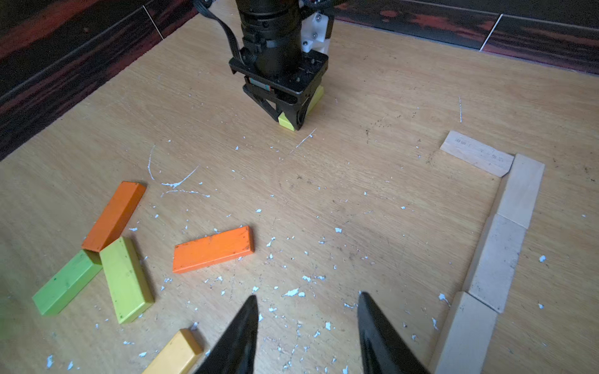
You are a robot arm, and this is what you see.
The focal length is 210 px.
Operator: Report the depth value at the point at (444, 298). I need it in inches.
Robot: Approx. 8.2 in
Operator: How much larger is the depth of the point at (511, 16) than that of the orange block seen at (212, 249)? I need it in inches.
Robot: Approx. 3.9 in
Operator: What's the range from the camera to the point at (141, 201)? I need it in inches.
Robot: Approx. 11.5 in
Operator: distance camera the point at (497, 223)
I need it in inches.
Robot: Approx. 8.8 in
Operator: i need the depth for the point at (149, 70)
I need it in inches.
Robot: Approx. 17.1 in
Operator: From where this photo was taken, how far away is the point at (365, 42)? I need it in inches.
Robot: Approx. 16.3 in
